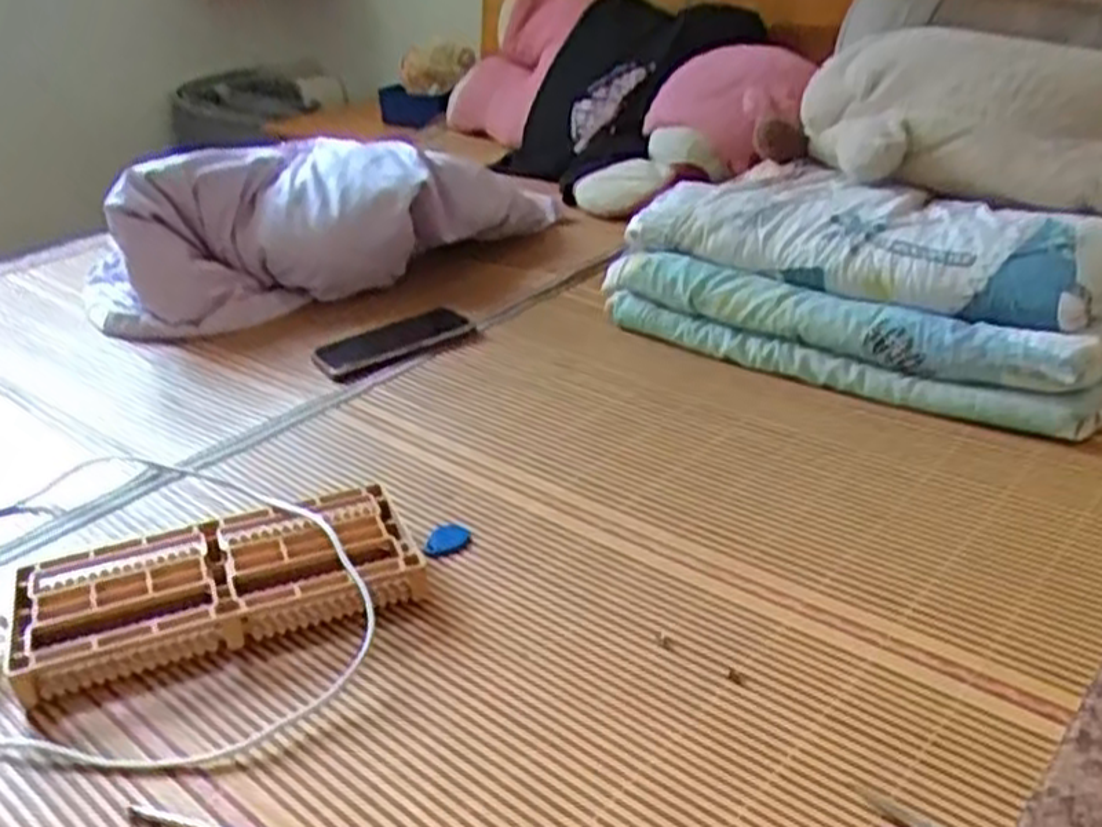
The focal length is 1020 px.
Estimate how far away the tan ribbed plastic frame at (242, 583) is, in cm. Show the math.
Opposite edges: (7, 644), (406, 530)
Actual size ≈ 29.3 cm
Size in the image = √((406 - 7)² + (644 - 530)²) = 415 px
Depth = focal length · actual size / size in the image = 1020 · 29.3 / 415 = 72.0 cm
